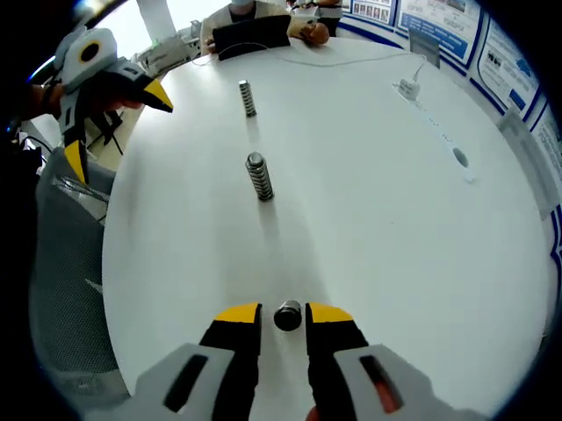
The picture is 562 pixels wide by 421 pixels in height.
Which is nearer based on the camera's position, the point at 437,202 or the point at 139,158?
the point at 437,202

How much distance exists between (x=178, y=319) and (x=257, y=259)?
10.3 centimetres

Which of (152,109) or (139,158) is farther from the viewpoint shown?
(152,109)

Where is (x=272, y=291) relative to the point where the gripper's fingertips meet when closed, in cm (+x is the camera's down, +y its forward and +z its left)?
(0.1, 2.1, 1.4)

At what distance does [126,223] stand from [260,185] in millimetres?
198

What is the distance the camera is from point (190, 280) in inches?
6.03

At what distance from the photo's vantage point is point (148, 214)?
0.604 ft

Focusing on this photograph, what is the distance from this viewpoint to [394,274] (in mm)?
143

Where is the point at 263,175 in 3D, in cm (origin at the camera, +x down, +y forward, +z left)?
(-3.3, 14.3, 1.7)

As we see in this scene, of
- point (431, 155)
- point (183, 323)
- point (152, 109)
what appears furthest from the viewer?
point (152, 109)

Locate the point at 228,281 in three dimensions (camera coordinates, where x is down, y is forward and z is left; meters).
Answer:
(0.057, 0.152, 0.050)

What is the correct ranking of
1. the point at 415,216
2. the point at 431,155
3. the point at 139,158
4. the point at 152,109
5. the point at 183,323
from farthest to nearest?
the point at 152,109 → the point at 139,158 → the point at 431,155 → the point at 415,216 → the point at 183,323

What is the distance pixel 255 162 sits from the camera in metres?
0.128

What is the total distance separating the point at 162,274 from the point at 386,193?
251 millimetres

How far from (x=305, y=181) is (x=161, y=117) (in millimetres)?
332

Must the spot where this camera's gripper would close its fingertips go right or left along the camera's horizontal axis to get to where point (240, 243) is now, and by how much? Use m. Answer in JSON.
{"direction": "left", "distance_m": 0.045}

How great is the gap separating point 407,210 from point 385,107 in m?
0.194

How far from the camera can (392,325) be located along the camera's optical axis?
0.125 meters

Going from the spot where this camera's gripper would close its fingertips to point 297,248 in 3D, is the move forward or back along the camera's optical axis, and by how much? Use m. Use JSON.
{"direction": "forward", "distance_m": 0.034}

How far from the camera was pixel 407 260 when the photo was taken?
147 mm

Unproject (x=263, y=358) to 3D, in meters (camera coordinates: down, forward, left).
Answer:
(0.120, 0.124, 0.018)

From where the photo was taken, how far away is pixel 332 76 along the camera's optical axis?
27.9cm

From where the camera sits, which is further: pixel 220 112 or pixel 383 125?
pixel 220 112

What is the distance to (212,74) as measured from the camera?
331 mm

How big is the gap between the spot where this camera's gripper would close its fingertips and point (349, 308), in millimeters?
55

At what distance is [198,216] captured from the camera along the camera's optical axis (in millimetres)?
178

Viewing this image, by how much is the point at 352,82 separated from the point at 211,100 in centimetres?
26.9
